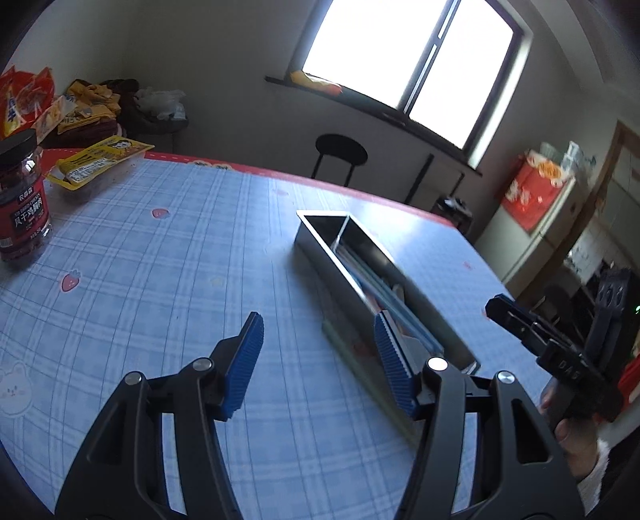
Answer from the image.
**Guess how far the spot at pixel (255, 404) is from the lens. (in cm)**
The spot at pixel (255, 404) sits about 16.2 cm away.

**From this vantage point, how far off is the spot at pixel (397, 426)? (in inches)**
It's 7.1 in away.

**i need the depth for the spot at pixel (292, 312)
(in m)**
Approximately 0.247 m.

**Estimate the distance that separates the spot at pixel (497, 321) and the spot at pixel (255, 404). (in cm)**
That's roughly 20.4 cm.

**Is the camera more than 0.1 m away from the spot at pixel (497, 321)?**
yes

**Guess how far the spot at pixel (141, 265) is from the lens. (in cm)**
The camera is 21.3 cm from the spot at pixel (141, 265).

